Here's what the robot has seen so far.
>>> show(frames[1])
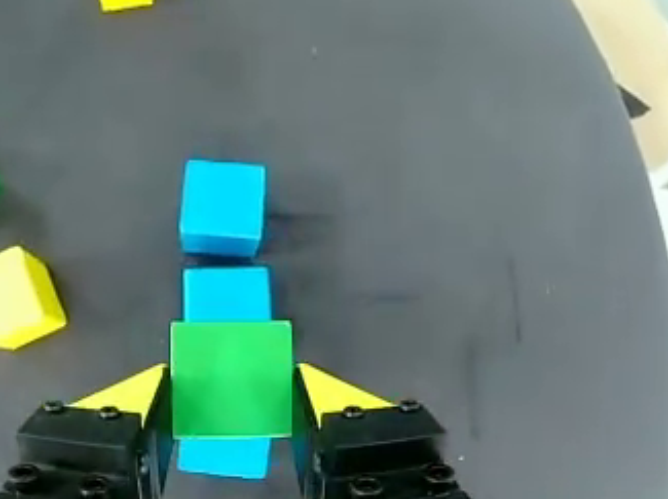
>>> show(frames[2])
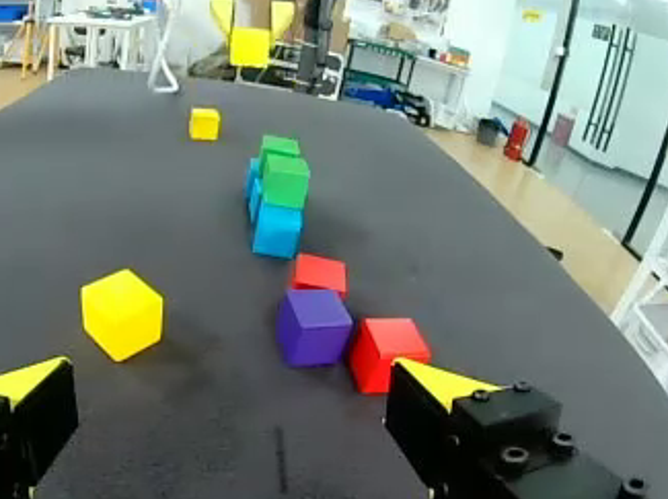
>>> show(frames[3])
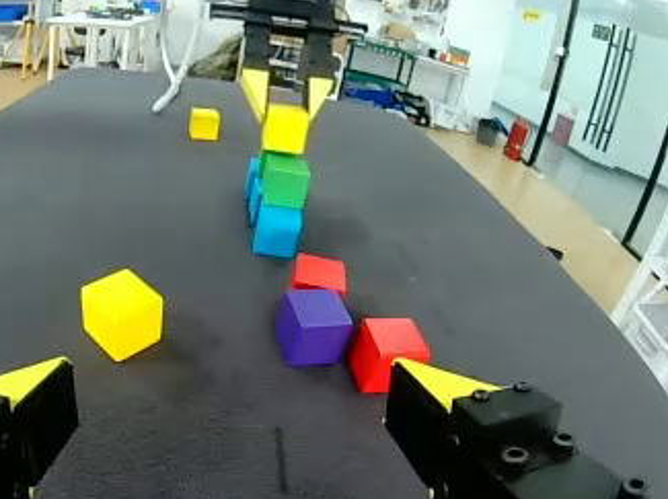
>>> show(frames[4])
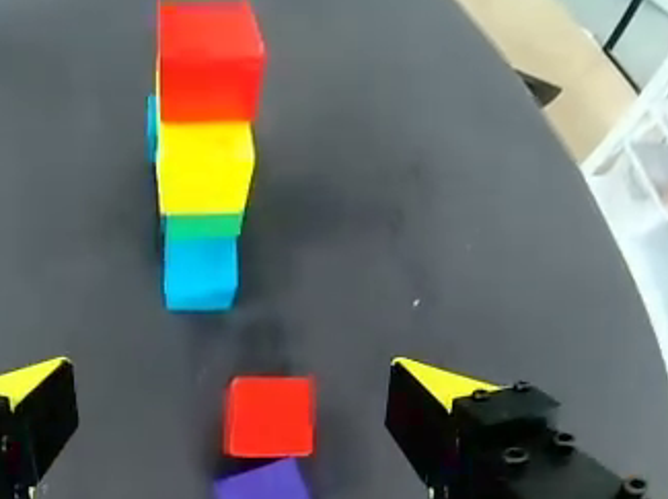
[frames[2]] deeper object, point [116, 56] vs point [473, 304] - point [116, 56]
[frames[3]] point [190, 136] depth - 48 cm
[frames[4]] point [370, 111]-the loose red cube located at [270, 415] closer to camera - the loose red cube located at [270, 415]
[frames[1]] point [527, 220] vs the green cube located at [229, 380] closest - the green cube located at [229, 380]
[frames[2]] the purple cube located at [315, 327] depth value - 22 cm
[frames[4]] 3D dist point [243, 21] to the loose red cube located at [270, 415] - 13 cm
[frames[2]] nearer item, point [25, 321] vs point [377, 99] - point [25, 321]
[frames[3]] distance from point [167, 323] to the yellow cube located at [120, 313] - 5 cm
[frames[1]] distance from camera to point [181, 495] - 15 cm
